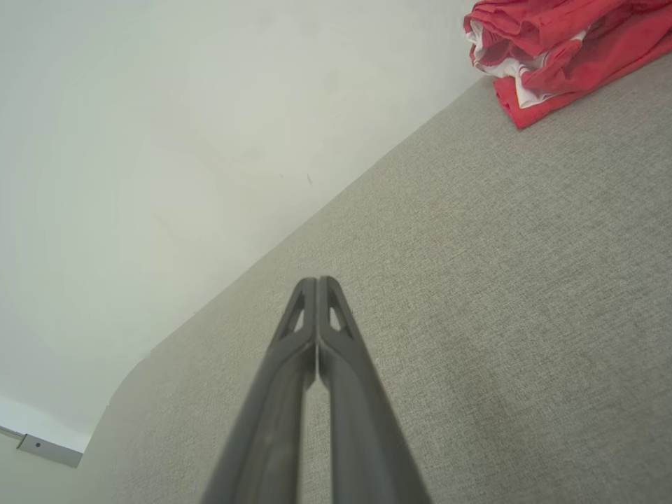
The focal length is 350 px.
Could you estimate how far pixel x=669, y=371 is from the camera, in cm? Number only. 13.1
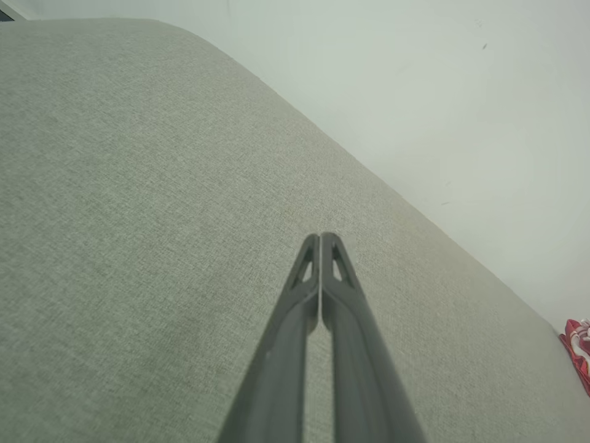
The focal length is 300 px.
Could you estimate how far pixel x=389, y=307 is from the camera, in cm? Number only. 25.6
